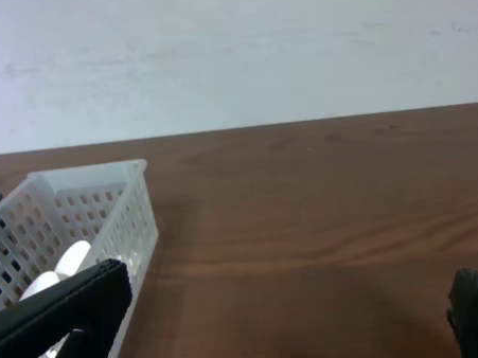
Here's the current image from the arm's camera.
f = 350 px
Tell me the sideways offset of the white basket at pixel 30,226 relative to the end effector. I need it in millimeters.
247 mm left
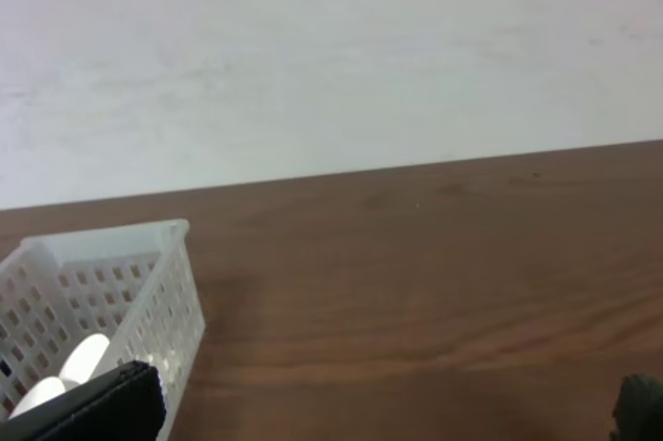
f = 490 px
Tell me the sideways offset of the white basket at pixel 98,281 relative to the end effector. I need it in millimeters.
208 mm left
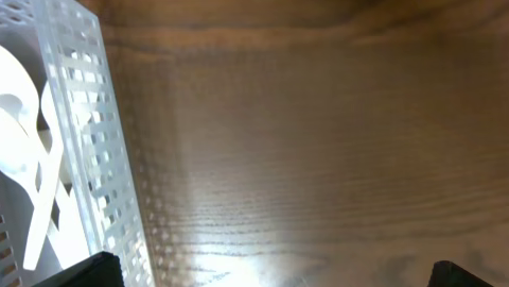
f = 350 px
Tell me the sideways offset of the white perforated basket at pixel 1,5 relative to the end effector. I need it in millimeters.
175 mm left
